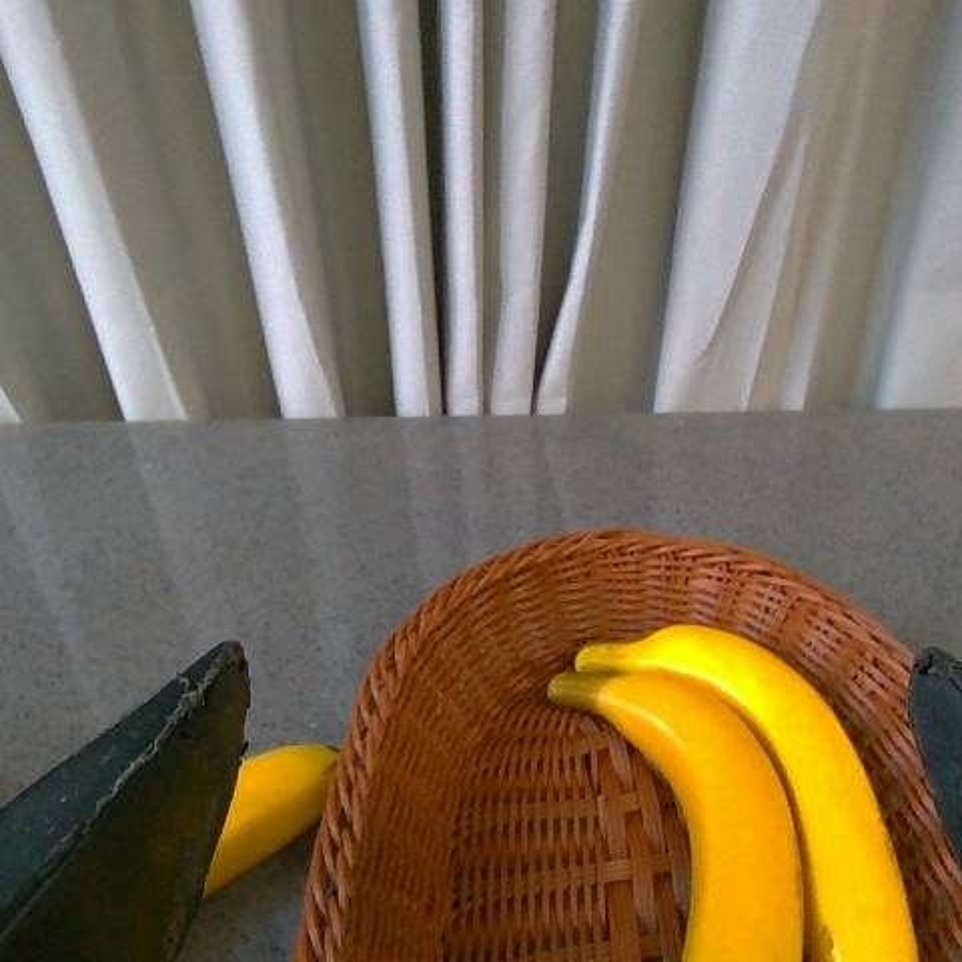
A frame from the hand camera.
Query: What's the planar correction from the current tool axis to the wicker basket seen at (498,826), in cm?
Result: Left by 1.5 cm, down by 22.1 cm
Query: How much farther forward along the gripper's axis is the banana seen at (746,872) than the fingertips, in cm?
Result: 9.1 cm
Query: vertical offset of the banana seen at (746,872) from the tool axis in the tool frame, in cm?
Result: Down by 17.6 cm
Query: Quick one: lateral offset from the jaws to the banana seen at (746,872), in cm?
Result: Right by 7.0 cm
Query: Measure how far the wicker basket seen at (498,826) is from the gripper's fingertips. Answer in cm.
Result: 26.4 cm
